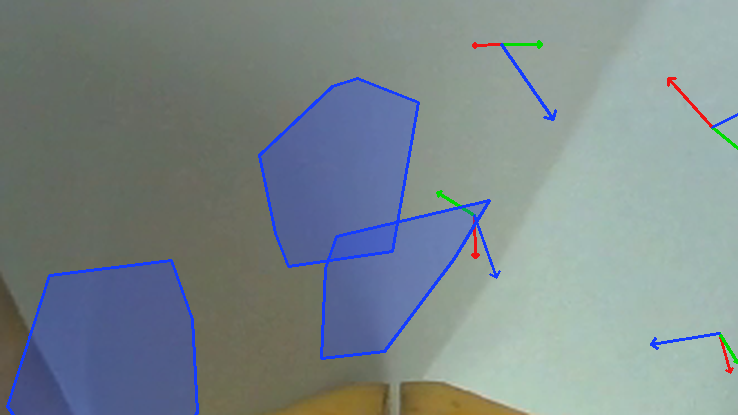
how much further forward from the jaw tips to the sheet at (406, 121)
0.6cm
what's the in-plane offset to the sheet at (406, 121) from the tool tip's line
Right by 0.1cm, up by 2.8cm
